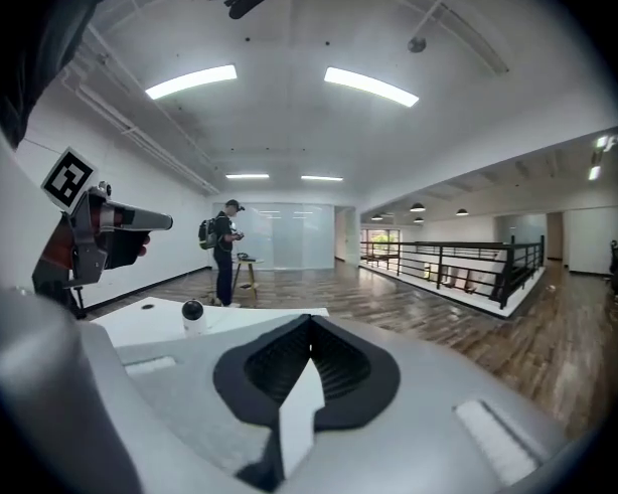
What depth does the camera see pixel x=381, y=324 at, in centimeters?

About 163.2 cm

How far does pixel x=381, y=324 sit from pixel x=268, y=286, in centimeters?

About 237.2 cm

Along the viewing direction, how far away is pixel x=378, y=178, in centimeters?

About 407.6 cm

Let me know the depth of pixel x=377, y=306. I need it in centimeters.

About 214.3 cm

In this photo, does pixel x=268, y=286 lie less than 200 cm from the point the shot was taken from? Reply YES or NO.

NO

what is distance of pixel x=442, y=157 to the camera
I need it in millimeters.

About 1909 mm

